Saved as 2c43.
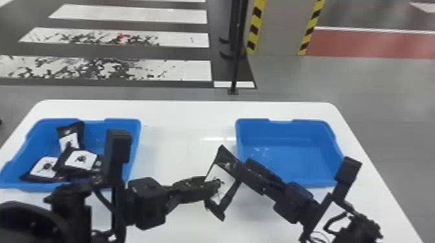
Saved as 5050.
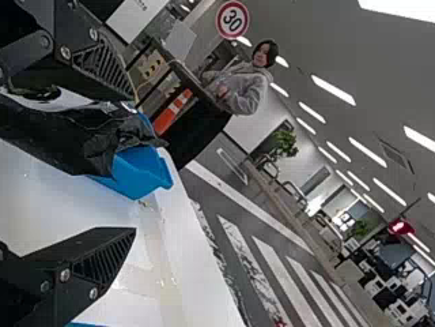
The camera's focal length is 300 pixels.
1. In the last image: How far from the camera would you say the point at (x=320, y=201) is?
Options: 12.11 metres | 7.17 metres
7.17 metres
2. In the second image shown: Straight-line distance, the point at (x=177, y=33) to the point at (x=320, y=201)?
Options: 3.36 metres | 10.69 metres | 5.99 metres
5.99 metres
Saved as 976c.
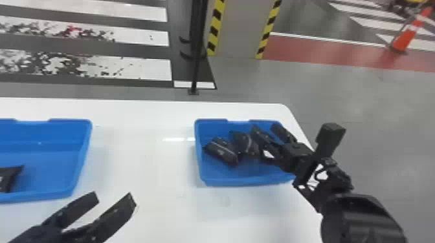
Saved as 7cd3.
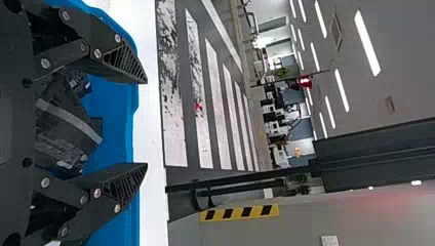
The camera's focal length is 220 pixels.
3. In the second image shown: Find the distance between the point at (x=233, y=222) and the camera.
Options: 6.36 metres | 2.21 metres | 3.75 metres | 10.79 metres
3.75 metres
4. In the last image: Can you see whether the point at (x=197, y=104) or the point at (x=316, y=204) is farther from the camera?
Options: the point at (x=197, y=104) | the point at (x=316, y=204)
the point at (x=197, y=104)
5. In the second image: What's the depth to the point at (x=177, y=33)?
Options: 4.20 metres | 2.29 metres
2.29 metres
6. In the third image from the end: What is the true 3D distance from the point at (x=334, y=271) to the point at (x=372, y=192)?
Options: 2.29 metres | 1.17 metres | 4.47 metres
2.29 metres
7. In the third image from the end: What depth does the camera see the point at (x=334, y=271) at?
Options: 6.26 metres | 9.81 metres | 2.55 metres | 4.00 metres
6.26 metres
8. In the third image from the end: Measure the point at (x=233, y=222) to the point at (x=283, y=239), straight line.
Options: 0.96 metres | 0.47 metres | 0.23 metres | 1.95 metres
1.95 metres
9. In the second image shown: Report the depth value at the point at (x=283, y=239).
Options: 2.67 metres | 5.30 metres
5.30 metres
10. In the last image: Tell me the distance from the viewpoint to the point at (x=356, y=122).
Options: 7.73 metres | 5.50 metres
5.50 metres
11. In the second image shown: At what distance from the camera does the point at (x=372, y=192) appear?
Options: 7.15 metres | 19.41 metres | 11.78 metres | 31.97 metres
7.15 metres
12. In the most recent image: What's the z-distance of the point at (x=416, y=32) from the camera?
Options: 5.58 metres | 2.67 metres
2.67 metres
